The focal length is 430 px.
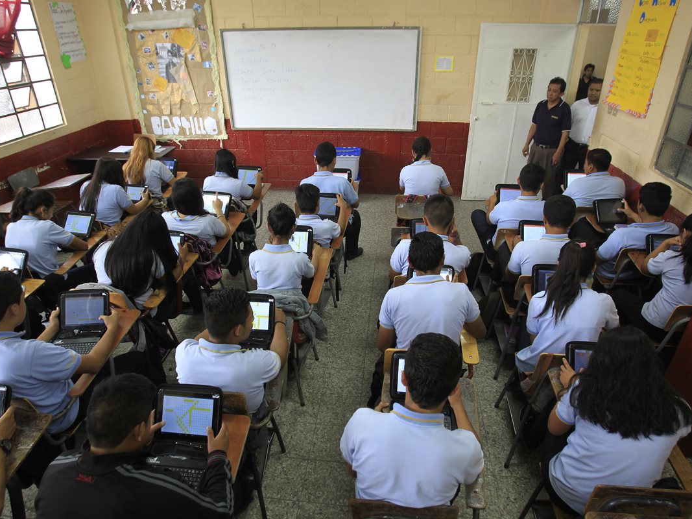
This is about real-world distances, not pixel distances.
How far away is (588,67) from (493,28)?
4.02 ft

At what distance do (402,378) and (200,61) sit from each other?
5542mm

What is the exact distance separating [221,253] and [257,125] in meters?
2.85

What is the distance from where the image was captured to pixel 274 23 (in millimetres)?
5501

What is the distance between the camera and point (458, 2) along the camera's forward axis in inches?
201

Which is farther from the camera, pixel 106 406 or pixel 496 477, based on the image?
pixel 496 477

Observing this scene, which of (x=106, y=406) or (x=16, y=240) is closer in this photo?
(x=106, y=406)

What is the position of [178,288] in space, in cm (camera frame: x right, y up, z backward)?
(-121, -21, -314)

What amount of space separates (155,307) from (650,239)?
10.9 feet

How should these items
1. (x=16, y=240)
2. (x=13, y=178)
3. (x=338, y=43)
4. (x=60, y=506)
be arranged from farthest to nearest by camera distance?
(x=338, y=43) > (x=13, y=178) > (x=16, y=240) > (x=60, y=506)

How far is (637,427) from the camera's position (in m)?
1.52

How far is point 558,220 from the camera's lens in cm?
280

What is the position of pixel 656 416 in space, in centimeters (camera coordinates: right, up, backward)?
(108, -55, -150)

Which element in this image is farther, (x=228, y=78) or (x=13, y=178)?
(x=228, y=78)

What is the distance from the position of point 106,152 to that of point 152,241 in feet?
12.7

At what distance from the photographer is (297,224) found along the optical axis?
327 centimetres

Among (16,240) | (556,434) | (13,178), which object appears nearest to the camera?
(556,434)

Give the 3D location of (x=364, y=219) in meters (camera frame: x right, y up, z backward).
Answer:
(0.23, 0.51, -5.53)

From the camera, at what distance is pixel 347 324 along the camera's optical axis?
141 inches

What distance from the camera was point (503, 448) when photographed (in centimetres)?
252

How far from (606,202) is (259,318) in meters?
3.10

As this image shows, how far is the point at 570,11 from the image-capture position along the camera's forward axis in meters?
4.99

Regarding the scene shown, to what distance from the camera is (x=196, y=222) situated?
3.27 meters
